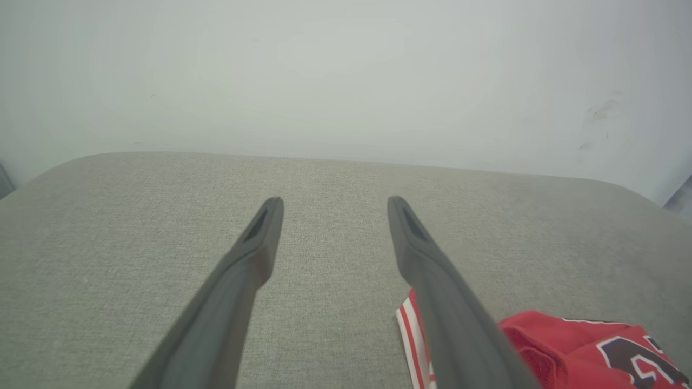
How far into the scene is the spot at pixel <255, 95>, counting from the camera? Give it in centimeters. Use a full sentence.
Seen from the camera, the spot at pixel <255, 95> lies at a depth of 55.7 cm.
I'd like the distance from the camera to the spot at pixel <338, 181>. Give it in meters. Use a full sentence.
From the viewpoint of this photo, the spot at pixel <338, 181> is 0.395 m away.
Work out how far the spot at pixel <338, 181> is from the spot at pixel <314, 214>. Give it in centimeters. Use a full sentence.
Going straight from the spot at pixel <338, 181> to the spot at pixel <314, 214> covers 8.8 cm.
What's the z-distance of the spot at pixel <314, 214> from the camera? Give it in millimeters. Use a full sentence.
From where the picture was taken, the spot at pixel <314, 214> is about 322 mm away.
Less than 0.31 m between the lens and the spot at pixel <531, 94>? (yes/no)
No.
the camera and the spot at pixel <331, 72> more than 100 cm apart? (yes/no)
No.
